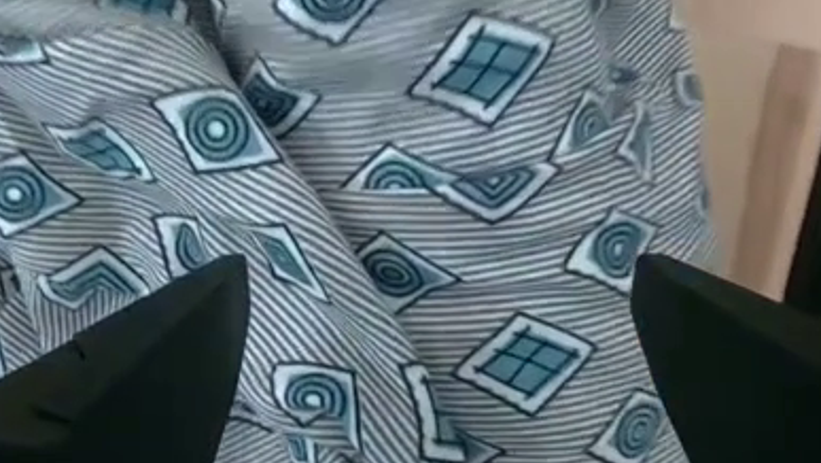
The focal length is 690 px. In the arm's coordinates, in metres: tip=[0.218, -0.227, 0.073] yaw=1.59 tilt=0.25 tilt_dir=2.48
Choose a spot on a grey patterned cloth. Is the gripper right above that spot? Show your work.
Grey patterned cloth: pixel (319, 54)
Spot straight below the gripper: (415, 237)
Offset right in the picture ≈ -0.018 m
Offset up in the picture ≈ 0.035 m
Picture right, in the arm's axes = (cos(yaw), sin(yaw)) = (cos(1.59), sin(1.59)) = (-0.019, 1.000)
Picture up, in the arm's axes = (-sin(yaw), cos(yaw)) = (-1.000, -0.019)
Move = offset right × picture right + offset up × picture up = -0.018 × (-0.019, 1.000) + 0.035 × (-1.000, -0.019) = (-0.035, -0.019) m
Goal = tip + move = (0.218, -0.227) + (-0.035, -0.019) = (0.183, -0.246) m
Distance to move = √((-0.035)² + (-0.019)²) = 0.040 m
Lined up (within 0.02 m)? 0.040 ≥ 0.02, so no
